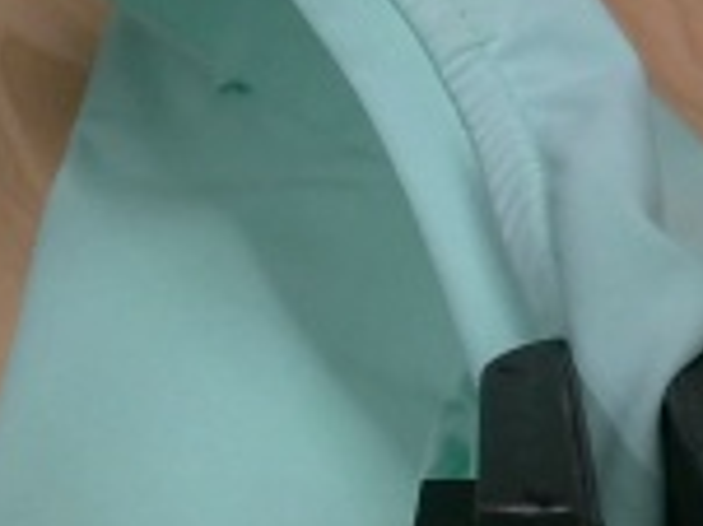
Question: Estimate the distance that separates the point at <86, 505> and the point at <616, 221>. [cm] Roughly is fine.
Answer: Roughly 12 centimeters

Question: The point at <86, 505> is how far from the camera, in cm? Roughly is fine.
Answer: Roughly 18 centimeters

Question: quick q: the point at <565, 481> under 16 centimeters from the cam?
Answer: Yes

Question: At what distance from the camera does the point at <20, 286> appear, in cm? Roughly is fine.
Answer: Roughly 22 centimeters

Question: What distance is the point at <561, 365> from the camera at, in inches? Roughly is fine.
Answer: Roughly 4 inches

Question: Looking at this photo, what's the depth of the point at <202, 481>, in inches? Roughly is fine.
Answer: Roughly 7 inches

